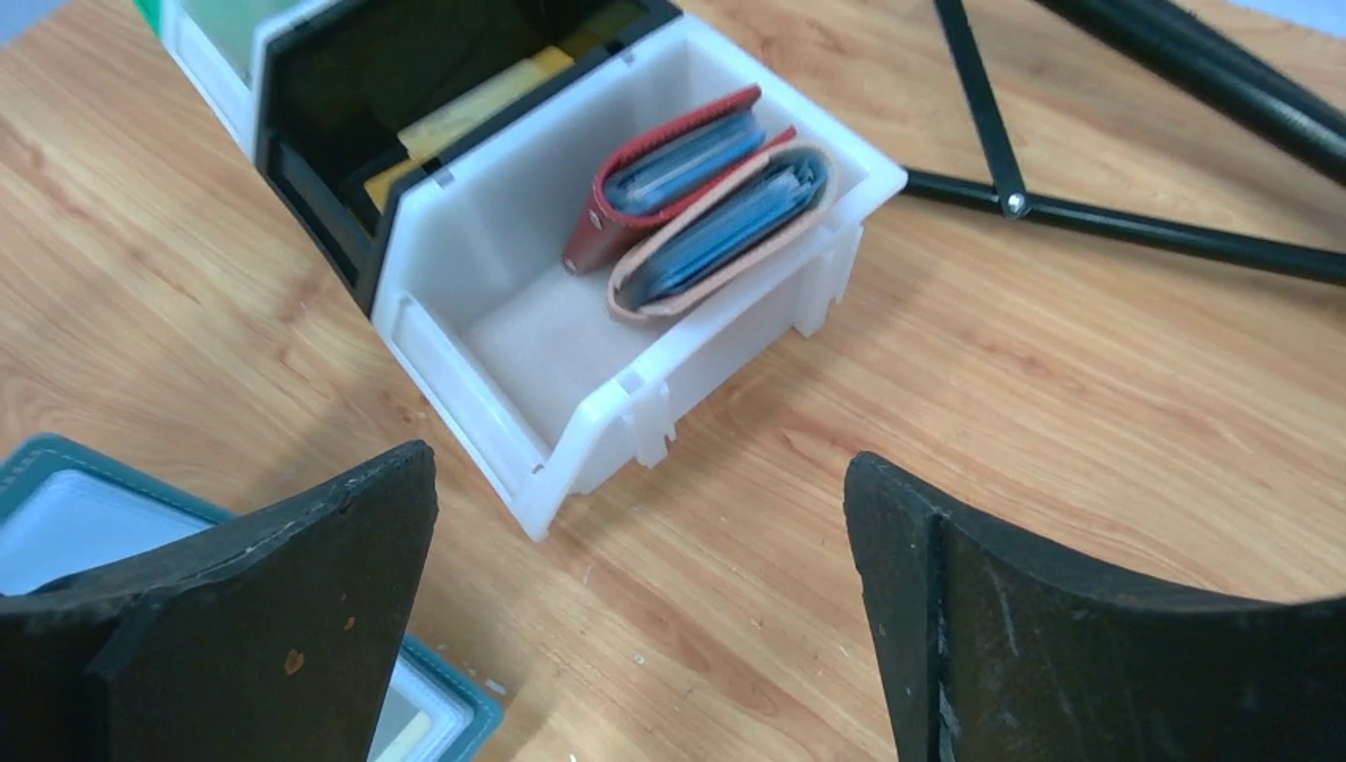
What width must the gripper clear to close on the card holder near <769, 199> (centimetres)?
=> Just about 2.9 centimetres.
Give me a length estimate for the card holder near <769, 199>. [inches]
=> I'd guess 3.6 inches.
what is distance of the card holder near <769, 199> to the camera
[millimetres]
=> Close to 226 millimetres.
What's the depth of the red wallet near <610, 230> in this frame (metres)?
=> Maybe 0.249 metres.
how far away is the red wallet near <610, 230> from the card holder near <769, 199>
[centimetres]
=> 6.0 centimetres or so.
